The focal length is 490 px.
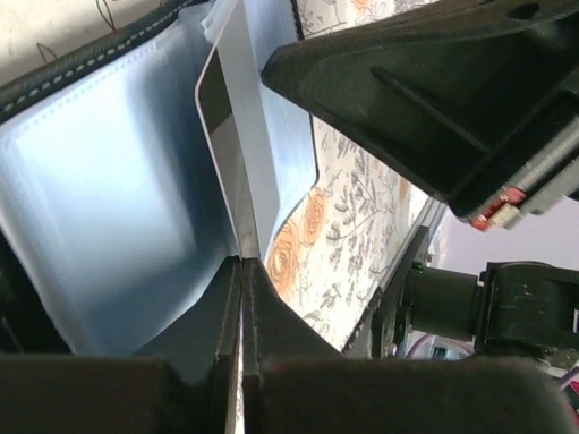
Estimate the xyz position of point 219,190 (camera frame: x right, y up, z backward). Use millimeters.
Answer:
(-22, 8, -149)

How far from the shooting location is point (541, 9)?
147 mm

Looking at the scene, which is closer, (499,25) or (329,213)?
(499,25)

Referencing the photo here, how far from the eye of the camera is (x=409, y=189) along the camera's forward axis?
47.9 centimetres

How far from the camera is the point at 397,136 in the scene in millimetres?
175

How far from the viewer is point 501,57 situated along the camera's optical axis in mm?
160

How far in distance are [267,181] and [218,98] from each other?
0.04m

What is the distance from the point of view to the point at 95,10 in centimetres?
10.5

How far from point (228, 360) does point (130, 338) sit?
50 mm

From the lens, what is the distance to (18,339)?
8.8 cm

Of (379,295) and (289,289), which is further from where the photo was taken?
(379,295)

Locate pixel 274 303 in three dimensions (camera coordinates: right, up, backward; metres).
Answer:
(-0.003, -0.018, -0.103)

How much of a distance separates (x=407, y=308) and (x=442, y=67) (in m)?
0.32

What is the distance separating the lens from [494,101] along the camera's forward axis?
0.553 ft

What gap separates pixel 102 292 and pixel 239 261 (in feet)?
0.14

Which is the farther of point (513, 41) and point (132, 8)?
point (513, 41)

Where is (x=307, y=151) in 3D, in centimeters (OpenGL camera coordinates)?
(0.7, 2.8, -21.1)

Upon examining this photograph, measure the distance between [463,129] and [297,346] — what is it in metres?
0.12

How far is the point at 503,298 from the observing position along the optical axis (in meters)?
0.42

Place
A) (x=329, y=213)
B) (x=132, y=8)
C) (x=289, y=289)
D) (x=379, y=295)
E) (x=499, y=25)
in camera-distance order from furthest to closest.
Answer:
(x=379, y=295), (x=329, y=213), (x=289, y=289), (x=499, y=25), (x=132, y=8)

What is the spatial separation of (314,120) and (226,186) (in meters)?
0.11

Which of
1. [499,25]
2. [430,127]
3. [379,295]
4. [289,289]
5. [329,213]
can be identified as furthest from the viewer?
[379,295]

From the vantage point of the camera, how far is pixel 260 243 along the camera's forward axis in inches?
6.55
